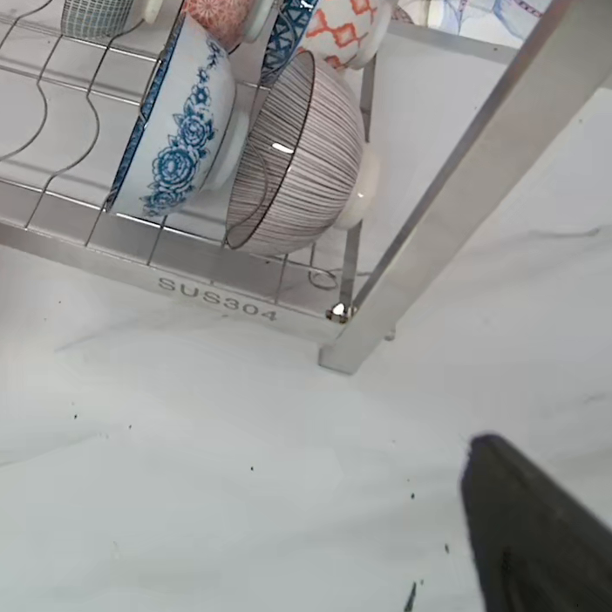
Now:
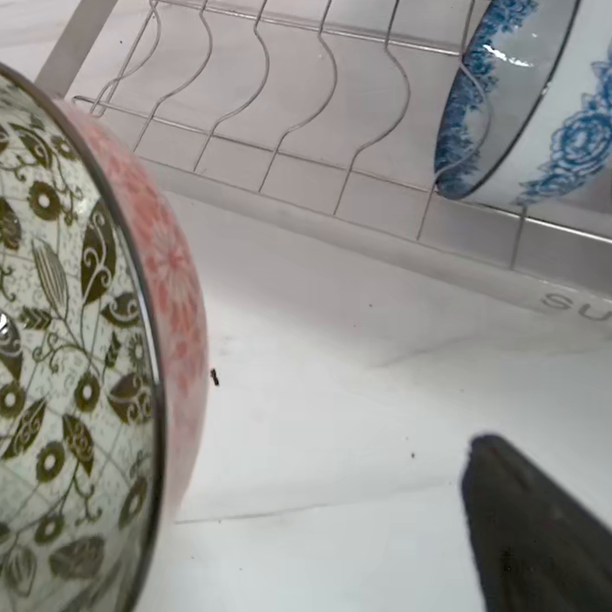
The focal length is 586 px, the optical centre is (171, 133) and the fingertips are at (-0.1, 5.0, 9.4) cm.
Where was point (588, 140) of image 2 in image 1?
[176, 167]
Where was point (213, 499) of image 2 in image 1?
out of view
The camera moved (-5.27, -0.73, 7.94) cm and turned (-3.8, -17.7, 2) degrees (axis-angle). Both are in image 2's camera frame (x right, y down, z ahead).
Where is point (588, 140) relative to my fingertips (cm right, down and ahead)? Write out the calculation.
Match in image 1: (176, 167)
Lens distortion: small
Without the rotation = (176, 167) rotated by (3.8, 17.7, -2) degrees = (364, 125)
Shift in x = 364 - 588 = -224 px
Pixels from centre = 364 - 171 = 193 px
Depth = (focal length × move right - pixels from centre × move ahead) / shift = (586 × (-5.27) - 193 × 7.94) / (-224) = (-3088.22 - 1532.42) / (-224) = -4620.64 / (-224) = 20.6 cm
Right of the camera = (x - centre x) × depth / focal length = (588 - 171) × 20.6 / 586 = 14.7 cm
Down from the camera = (y - centre y) × depth / focal length = (140 - 133) × 20.6 / 586 = 0.2 cm
From the fingertips = (right, down, depth) - fingertips = (14.7, 0.2, 20.6) - (-0.1, 5.0, 9.4) = (14.8, -4.8, 11.2) cm
Between the fingers? no
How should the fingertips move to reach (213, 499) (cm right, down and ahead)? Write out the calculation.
Match in image 1: out of view, so can't triangulate
Depth by eye ≈ 26.9 cm
Right of the camera ≈ 1.9 cm
Down from the camera ≈ 15.8 cm
From the fingertips = (right, down, depth) - fingertips = (1.9, 15.8, 26.9) - (-0.1, 5.0, 9.4) = (2.0, 10.8, 17.5) cm
Between the fingers? no
